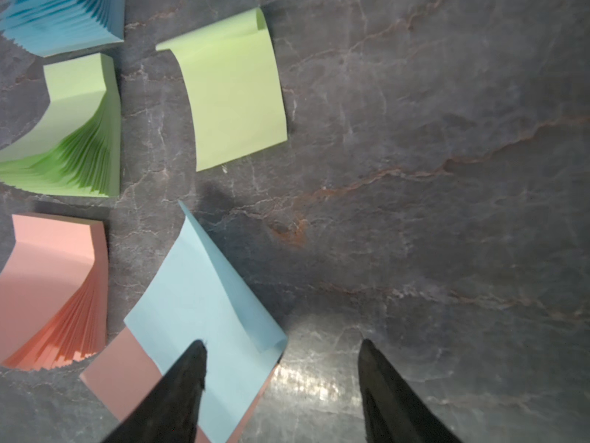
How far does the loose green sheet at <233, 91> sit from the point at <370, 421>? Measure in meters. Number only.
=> 0.139
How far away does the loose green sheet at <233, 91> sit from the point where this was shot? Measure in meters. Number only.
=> 0.120
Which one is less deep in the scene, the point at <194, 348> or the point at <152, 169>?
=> point at <194, 348>
